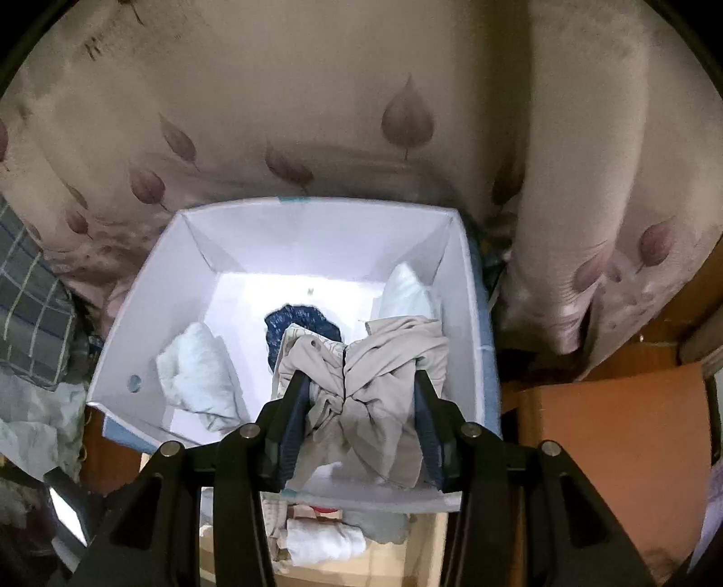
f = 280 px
- Is the point seen at (366,375) more remote from the camera than the spot at pixel (440,471)? True or false?
= true
- In the actual world, the spot at pixel (550,458) is how far from the spot at pixel (440,471) (centimetres)? Digits only.
= 3.6
- how far apart the spot at pixel (264,448) and the point seen at (366,375)
In centimetres, please. Digits only.
= 5.6
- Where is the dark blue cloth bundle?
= The dark blue bundle is inside the white box, between the white bundles.
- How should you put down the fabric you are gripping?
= Lower it gently, then open the grippers.
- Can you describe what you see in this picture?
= Your two black gripper arms hold a beige cloth over an open white box containing folded fabric bundles, with a drawer of more cloth below and a leaf-patterned curtain behind.
